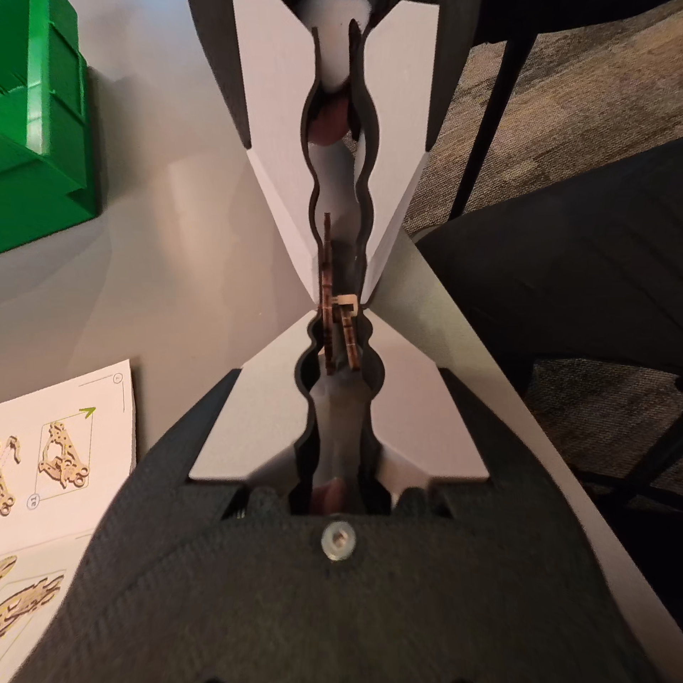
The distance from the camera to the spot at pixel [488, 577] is 45 mm.
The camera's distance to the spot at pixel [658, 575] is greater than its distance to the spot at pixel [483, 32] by 92 mm.
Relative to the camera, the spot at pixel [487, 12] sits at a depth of 188 mm.
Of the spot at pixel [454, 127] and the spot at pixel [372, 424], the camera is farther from the spot at pixel [454, 127].
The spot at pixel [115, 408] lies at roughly 170 mm from the camera.
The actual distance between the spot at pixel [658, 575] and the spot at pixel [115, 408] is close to 510 mm.
